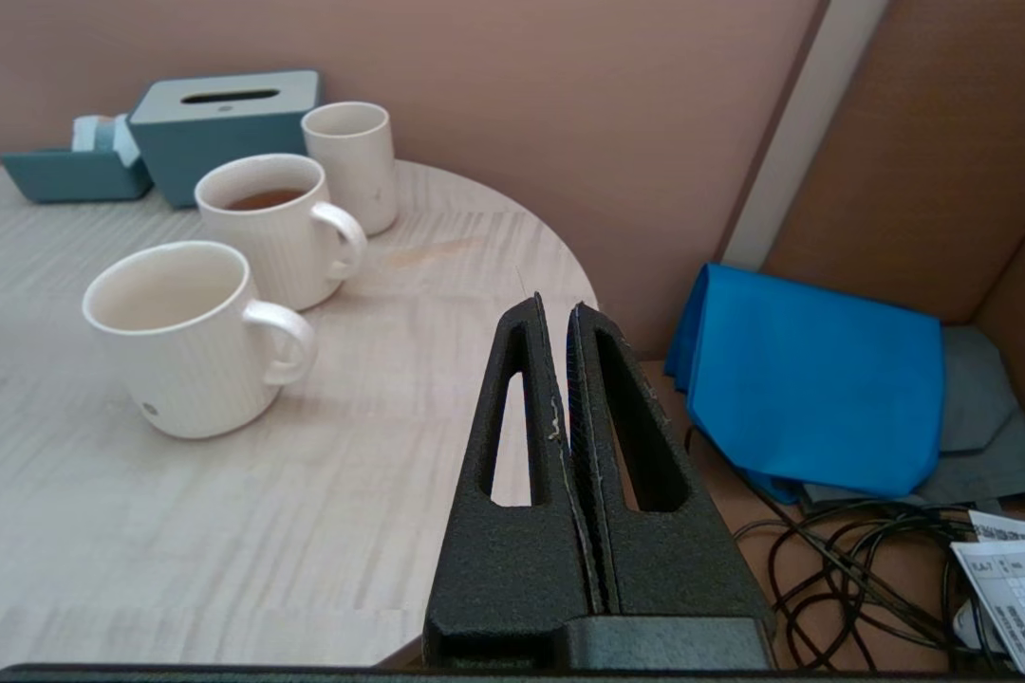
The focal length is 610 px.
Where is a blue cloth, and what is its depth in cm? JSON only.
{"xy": [805, 366], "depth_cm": 71.8}
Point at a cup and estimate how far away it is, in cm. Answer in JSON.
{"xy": [173, 290], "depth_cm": 40.8}
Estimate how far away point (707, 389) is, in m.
0.710
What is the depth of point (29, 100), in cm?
68.0
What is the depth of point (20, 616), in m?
0.313
